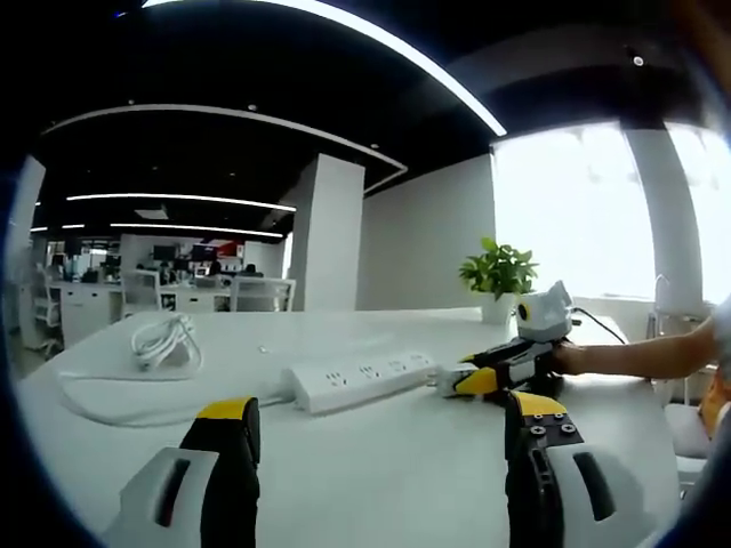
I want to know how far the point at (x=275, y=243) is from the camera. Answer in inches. 191.1
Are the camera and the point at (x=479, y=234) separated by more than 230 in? No
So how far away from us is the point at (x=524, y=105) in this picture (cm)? 152.2
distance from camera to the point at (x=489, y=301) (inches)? 34.8
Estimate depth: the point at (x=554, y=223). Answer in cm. 174.3
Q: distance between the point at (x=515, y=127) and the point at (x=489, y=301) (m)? 2.283
